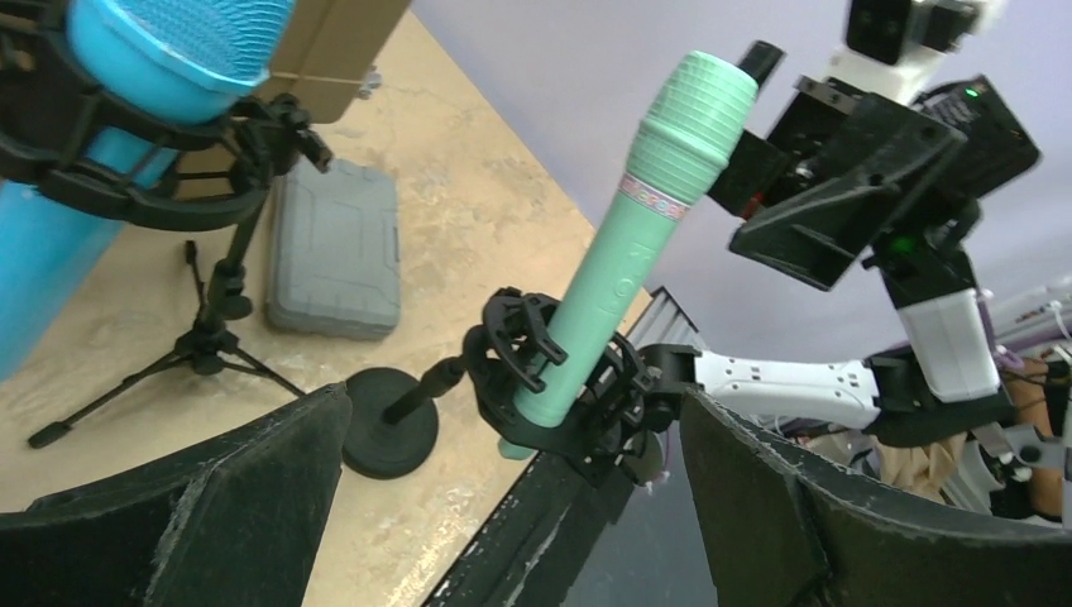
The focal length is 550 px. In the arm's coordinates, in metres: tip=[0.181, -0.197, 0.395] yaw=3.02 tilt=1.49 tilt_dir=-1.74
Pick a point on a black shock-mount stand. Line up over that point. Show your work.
Black shock-mount stand: at (57, 106)
Going straight down, the gripper lands at: (243, 591)
Offset right in the image ≈ -0.132 m
Offset up in the image ≈ 0.066 m
Image right, in the arm's axes = (cos(yaw), sin(yaw)) = (cos(3.02), sin(3.02)) = (-0.993, 0.121)
Image up, in the arm's axes = (-sin(yaw), cos(yaw)) = (-0.121, -0.993)
Move = offset right × image right + offset up × image up = -0.132 × (-0.993, 0.121) + 0.066 × (-0.121, -0.993) = (0.123, -0.082) m
Goal = tip + move = (0.181, -0.197) + (0.123, -0.082) = (0.304, -0.279) m
Length of the move = √(0.123² + (-0.082)²) = 0.148 m
Lined up before the move (within 0.02 m)? 0.148 ≥ 0.02, so no
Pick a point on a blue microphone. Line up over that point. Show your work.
Blue microphone: at (176, 53)
Going straight down, the gripper lands at: (243, 591)
Offset right in the image ≈ -0.109 m
Offset up in the image ≈ 0.076 m
Image right, in the arm's axes = (cos(yaw), sin(yaw)) = (cos(3.02), sin(3.02)) = (-0.993, 0.121)
Image up, in the arm's axes = (-sin(yaw), cos(yaw)) = (-0.121, -0.993)
Move = offset right × image right + offset up × image up = -0.109 × (-0.993, 0.121) + 0.076 × (-0.121, -0.993) = (0.099, -0.089) m
Goal = tip + move = (0.181, -0.197) + (0.099, -0.089) = (0.280, -0.286) m
Length of the move = √(0.099² + (-0.089)²) = 0.133 m
Lined up before the move (within 0.02 m)? 0.133 ≥ 0.02, so no
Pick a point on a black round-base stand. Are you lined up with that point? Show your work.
Black round-base stand: at (388, 445)
Going straight down, the gripper lands at: (243, 591)
Offset right in the image ≈ 0.086 m
Offset up in the image ≈ 0.129 m
Image right, in the arm's axes = (cos(yaw), sin(yaw)) = (cos(3.02), sin(3.02)) = (-0.993, 0.121)
Image up, in the arm's axes = (-sin(yaw), cos(yaw)) = (-0.121, -0.993)
Move = offset right × image right + offset up × image up = 0.086 × (-0.993, 0.121) + 0.129 × (-0.121, -0.993) = (-0.101, -0.118) m
Goal = tip + move = (0.181, -0.197) + (-0.101, -0.118) = (0.080, -0.315) m
Length of the move = √((-0.101)² + (-0.118)²) = 0.155 m
Lined up (within 0.02 m)? 0.155 ≥ 0.02, so no
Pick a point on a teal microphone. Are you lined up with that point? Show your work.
Teal microphone: at (690, 129)
Going straight down, the gripper lands at: (243, 591)
Offset right in the image ≈ 0.065 m
Offset up in the image ≈ 0.135 m
Image right, in the arm's axes = (cos(yaw), sin(yaw)) = (cos(3.02), sin(3.02)) = (-0.993, 0.121)
Image up, in the arm's axes = (-sin(yaw), cos(yaw)) = (-0.121, -0.993)
Move = offset right × image right + offset up × image up = 0.065 × (-0.993, 0.121) + 0.135 × (-0.121, -0.993) = (-0.081, -0.126) m
Goal = tip + move = (0.181, -0.197) + (-0.081, -0.126) = (0.100, -0.323) m
Length of the move = √((-0.081)² + (-0.126)²) = 0.150 m
Lined up (within 0.02 m)? 0.150 ≥ 0.02, so no
